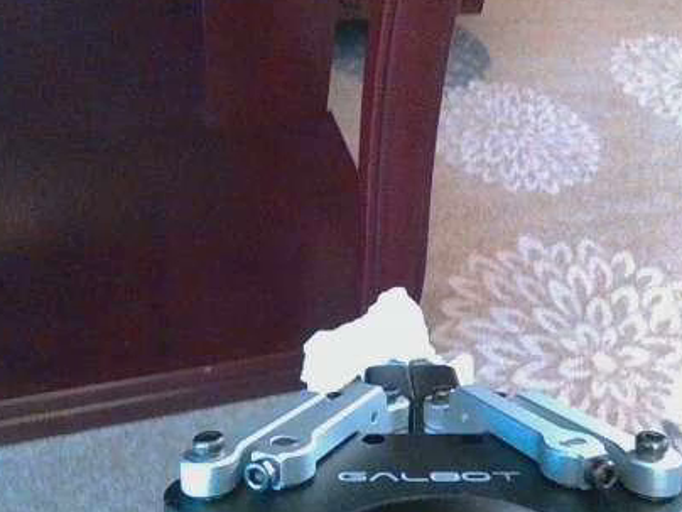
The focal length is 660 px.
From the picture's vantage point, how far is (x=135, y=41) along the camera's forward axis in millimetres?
861

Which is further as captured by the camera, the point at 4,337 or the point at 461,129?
the point at 461,129

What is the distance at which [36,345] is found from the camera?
726 millimetres

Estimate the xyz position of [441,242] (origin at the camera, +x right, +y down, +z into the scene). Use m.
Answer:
(0.148, -0.021, 0.965)

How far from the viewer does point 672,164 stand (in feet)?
3.783

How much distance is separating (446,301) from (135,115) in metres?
0.502

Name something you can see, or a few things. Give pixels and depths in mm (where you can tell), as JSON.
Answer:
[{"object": "table leg", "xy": [412, 66], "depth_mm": 565}, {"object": "crumpled white paper scrap", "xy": [377, 332]}]

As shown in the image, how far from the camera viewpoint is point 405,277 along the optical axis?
693 mm

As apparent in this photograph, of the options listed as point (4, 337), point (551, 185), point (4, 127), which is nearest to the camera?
point (4, 337)

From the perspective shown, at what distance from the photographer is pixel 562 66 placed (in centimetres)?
136.6

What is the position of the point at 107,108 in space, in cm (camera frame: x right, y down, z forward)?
(-31.9, -20.3, 91.2)

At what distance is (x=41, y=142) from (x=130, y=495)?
0.502 m

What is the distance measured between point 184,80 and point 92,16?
143 millimetres

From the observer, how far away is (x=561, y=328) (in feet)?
2.857

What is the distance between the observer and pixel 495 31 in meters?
1.452

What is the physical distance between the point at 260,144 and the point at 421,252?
38.3 cm

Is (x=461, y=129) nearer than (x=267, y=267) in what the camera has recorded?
No

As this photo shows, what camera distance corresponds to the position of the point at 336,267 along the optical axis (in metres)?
0.830
